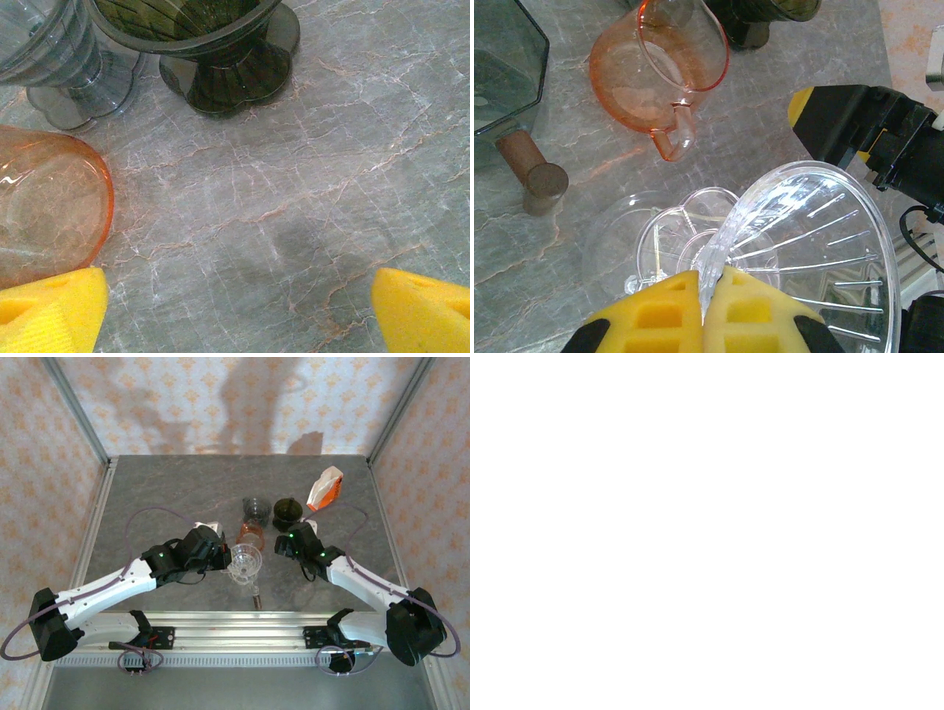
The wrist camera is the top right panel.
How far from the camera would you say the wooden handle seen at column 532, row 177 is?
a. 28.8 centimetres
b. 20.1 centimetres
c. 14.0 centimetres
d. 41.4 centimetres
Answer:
c.
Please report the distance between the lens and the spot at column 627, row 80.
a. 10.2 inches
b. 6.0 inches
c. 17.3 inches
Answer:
a.
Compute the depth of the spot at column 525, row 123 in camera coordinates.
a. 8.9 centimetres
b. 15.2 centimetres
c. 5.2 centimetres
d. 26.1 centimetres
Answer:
b.
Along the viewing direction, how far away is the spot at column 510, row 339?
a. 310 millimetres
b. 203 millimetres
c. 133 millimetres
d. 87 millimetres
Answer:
b.
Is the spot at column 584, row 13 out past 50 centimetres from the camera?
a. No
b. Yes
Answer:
a.
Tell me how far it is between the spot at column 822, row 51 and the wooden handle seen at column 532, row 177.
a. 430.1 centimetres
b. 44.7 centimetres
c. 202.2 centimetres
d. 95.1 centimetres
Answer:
b.
